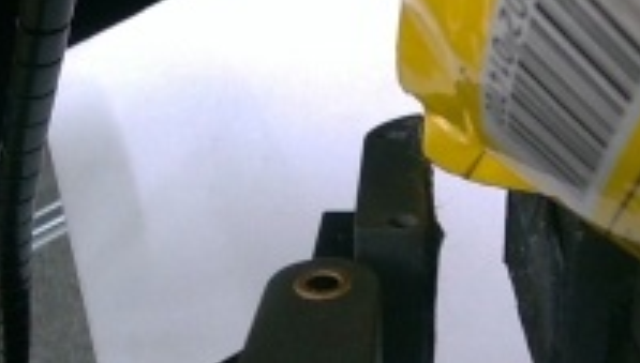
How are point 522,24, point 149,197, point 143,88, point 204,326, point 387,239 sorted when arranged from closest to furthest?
point 522,24 → point 387,239 → point 204,326 → point 149,197 → point 143,88

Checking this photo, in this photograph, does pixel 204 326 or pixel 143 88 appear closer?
pixel 204 326

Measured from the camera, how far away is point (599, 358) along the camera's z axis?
8.0 cm

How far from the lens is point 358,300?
2.88 inches

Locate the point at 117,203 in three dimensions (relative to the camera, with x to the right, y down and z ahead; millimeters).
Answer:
(-88, 10, 325)

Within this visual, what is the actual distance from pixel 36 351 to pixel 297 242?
99.5 centimetres

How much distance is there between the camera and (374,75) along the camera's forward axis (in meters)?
0.319

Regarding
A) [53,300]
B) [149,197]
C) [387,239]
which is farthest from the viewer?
[53,300]

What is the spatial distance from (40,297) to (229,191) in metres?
1.006

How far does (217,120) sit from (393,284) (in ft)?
0.858

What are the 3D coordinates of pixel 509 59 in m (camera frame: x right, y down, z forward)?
(0.018, -0.012, 0.064)

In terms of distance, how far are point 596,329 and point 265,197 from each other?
226 millimetres

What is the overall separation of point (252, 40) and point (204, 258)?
0.416ft

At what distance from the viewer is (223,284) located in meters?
0.279

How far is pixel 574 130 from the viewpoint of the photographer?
6.1 cm

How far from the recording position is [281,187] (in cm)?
29.8

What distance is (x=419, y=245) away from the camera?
83 mm

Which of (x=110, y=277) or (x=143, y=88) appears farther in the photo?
(x=143, y=88)

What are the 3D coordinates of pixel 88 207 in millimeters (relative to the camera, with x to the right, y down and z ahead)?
(-102, 11, 329)

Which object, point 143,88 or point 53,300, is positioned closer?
point 143,88

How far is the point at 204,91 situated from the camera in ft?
1.151

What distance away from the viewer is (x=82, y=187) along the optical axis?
1.107ft

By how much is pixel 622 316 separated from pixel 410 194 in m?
0.030
